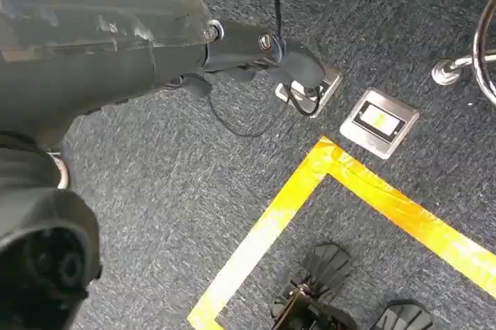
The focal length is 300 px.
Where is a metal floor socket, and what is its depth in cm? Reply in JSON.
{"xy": [377, 124], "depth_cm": 62.6}
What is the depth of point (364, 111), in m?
0.639
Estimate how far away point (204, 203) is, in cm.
75.9
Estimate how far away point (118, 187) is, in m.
0.889
